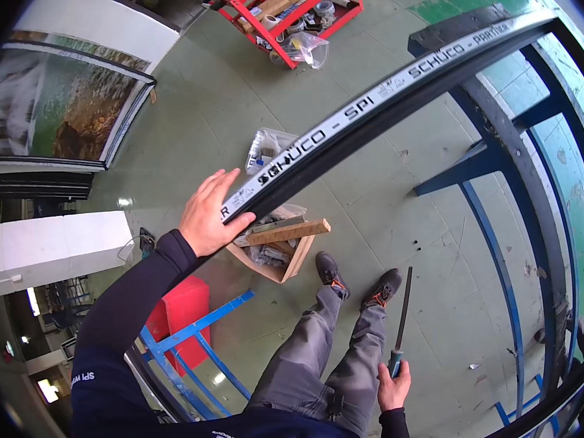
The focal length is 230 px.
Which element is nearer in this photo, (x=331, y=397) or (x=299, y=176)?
(x=299, y=176)

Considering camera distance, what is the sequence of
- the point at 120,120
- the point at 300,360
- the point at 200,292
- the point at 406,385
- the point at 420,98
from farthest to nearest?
the point at 120,120
the point at 200,292
the point at 300,360
the point at 406,385
the point at 420,98

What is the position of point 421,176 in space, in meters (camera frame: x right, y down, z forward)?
(0.640, -0.213, 0.968)

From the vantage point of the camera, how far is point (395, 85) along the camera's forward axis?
9.07 inches

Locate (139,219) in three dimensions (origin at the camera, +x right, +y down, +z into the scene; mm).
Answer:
(-1544, 4, 1899)

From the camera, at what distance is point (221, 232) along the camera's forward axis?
33.3 centimetres

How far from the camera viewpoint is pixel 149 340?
0.70 metres

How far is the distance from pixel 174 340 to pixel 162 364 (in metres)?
0.15

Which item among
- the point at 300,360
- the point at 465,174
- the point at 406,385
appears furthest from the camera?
the point at 300,360

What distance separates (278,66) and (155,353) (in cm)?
168.3

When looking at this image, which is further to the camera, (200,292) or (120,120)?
(120,120)

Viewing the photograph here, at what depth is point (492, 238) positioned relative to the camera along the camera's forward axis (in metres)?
0.44

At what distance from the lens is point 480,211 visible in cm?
45.2

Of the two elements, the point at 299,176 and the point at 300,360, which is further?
the point at 300,360

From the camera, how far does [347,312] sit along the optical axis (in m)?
1.19

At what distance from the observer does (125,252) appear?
1911mm

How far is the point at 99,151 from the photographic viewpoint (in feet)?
7.31

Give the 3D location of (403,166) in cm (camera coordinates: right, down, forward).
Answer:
(55.2, -26.3, 100.1)

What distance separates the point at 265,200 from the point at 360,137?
0.18m

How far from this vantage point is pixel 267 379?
51.1cm

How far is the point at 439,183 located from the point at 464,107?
39.6 centimetres

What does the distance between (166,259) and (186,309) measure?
4.022 ft

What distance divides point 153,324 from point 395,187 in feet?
7.29
